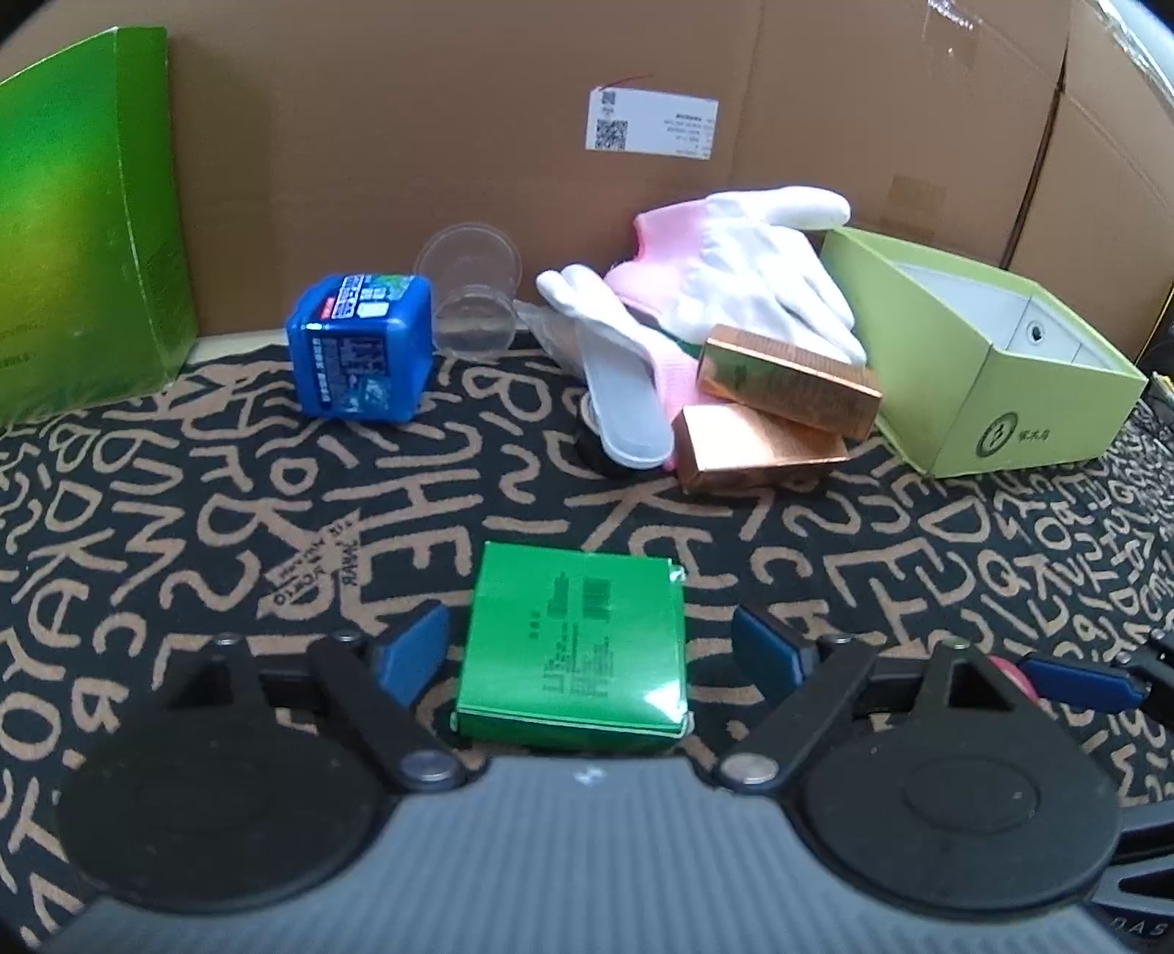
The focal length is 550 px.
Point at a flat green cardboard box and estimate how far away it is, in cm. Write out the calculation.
Position in the image: (577, 650)
Opposite edges: (466, 639), (685, 661)
Size in pixels = √((685 − 466)² + (661 − 639)²) = 220 px
True size ≈ 5.7 cm
Depth = focal length × true size / size in pixels = 550 × 5.7 / 220 = 14.2 cm
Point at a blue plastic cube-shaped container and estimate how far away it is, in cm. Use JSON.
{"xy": [360, 349], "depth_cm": 21.3}
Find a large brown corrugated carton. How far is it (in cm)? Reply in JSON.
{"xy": [441, 133], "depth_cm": 25.8}
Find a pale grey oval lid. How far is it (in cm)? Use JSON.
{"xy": [624, 412], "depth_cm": 22.4}
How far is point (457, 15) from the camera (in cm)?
21.0
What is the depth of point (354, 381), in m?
0.224
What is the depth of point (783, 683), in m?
0.104
